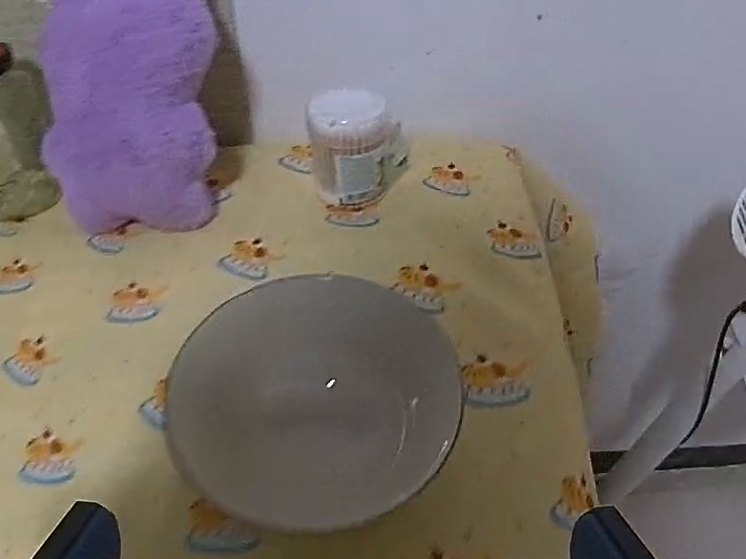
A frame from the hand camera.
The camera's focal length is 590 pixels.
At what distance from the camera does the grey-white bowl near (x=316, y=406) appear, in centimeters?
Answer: Approximately 29.0 centimeters.
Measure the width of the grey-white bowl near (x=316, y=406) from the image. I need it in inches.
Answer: My estimate is 5.0 inches.
